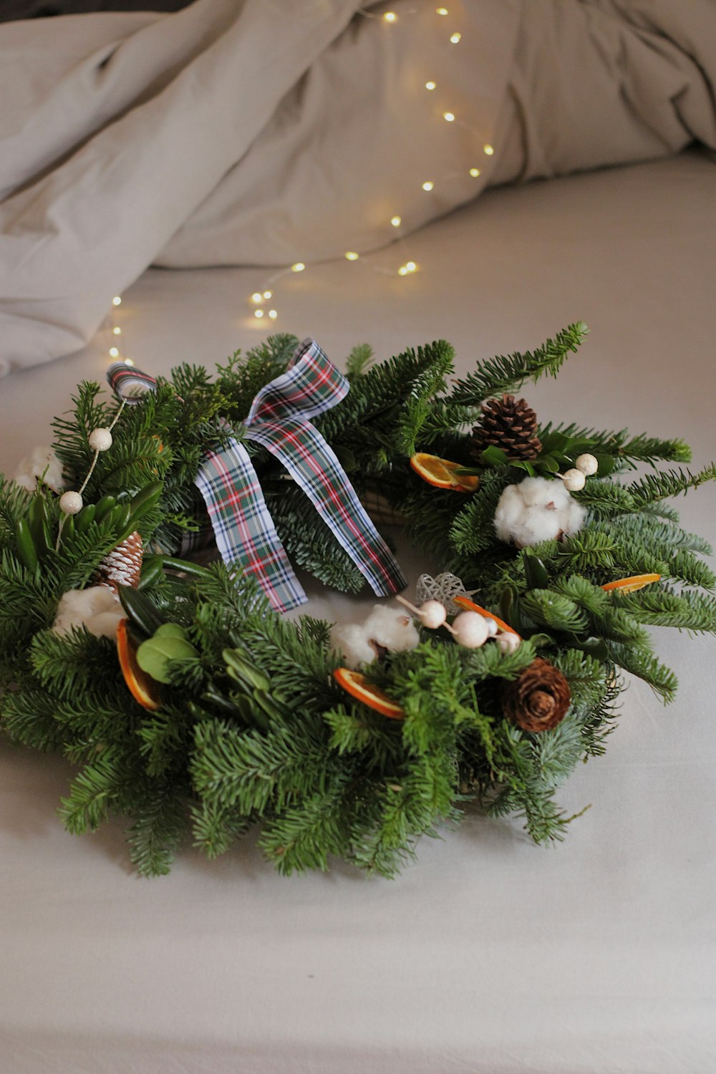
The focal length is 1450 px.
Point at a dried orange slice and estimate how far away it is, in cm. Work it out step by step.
Pixel: (134, 670)
Edge pixels: (117, 624), (152, 711)
Span in pixels = √((152 - 117)² + (711 - 624)²) = 94 px
Actual span ≈ 5.1 cm
Distance from the camera = focal length × actual span / span in pixels = 1450 × 5.1 / 94 = 78.7 cm
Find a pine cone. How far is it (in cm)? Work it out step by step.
Pixel: (537, 697)
Edge pixels: (520, 726), (555, 667)
Span in pixels = √((555 - 520)² + (726 - 667)²) = 69 px
Actual span ≈ 3.7 cm
Distance from the camera = focal length × actual span / span in pixels = 1450 × 3.7 / 69 = 77.8 cm
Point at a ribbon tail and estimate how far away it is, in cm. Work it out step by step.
Pixel: (332, 497)
Edge pixels: (276, 422), (398, 590)
Span in pixels = √((398 - 276)² + (590 - 422)²) = 208 px
Actual span ≈ 14.1 cm
Distance from the camera = focal length × actual span / span in pixels = 1450 × 14.1 / 208 = 98.3 cm
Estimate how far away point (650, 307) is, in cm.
129.0
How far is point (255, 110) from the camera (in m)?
1.295
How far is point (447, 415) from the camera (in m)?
0.988
